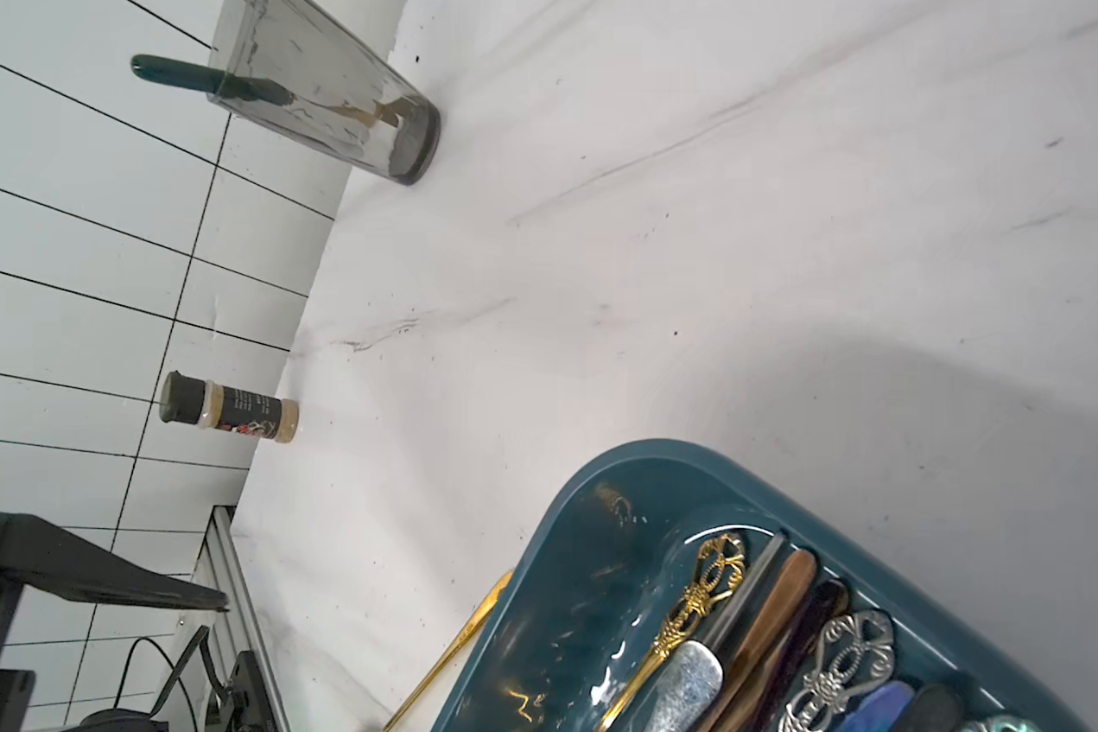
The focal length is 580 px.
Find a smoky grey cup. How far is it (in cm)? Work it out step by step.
Position in the image: (322, 73)
Opposite edges: (278, 132), (356, 37)
Span in pixels = sqrt((356 - 278)**2 + (132 - 37)**2) = 123 px
Physical span ~ 7.7 cm
Distance from the camera = focal length * physical span / span in pixels = 580 * 7.7 / 123 = 36.3 cm
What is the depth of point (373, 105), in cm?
39.8
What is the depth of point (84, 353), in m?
0.532
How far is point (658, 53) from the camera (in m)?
0.282
